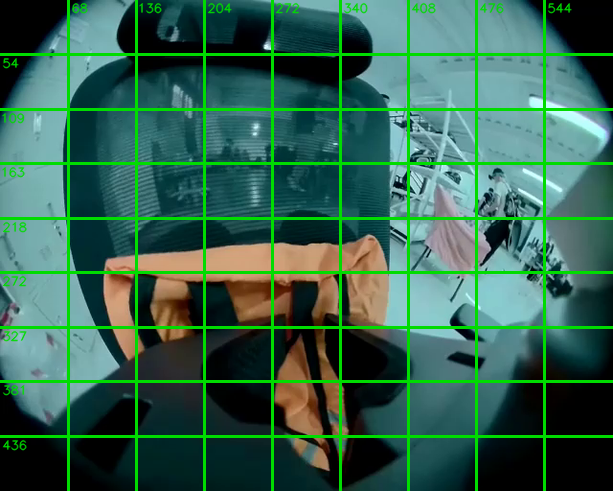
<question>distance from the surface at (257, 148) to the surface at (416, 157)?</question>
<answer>Approx. 209.5 cm</answer>
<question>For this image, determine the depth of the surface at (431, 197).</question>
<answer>Approx. 139.5 cm</answer>
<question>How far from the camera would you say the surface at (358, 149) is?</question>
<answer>Approx. 19.8 cm</answer>
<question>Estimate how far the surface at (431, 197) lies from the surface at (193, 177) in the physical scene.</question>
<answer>Approx. 215.5 cm</answer>
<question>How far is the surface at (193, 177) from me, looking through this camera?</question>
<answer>Approx. 12.1 cm</answer>
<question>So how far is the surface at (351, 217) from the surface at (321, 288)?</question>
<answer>Approx. 13.5 cm</answer>
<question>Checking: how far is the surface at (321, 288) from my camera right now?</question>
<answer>Approx. 10.9 cm</answer>
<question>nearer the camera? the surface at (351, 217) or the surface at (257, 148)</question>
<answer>The surface at (257, 148)</answer>
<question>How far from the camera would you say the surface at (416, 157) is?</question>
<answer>Approx. 135.4 cm</answer>
